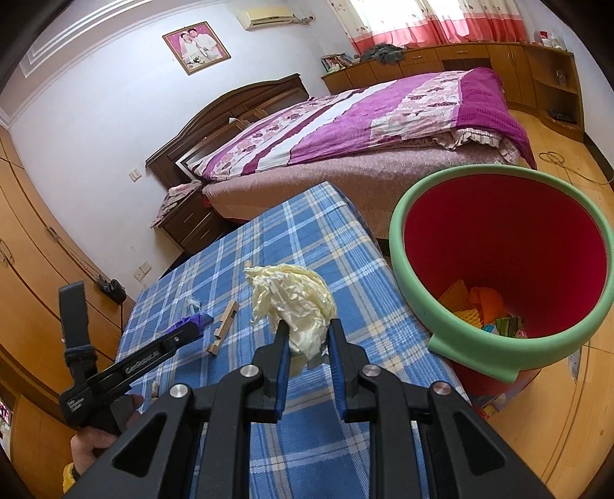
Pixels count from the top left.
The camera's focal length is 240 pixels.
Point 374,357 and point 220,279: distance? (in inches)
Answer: It's about 11.2 inches.
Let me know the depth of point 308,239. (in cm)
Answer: Estimated at 32.9 centimeters.
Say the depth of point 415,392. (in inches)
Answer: The depth is 2.7 inches.
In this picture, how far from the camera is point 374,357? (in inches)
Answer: Estimated at 6.8 inches.
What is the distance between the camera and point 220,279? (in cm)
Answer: Roughly 37.0 centimeters from the viewpoint.
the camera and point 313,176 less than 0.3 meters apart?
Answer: no
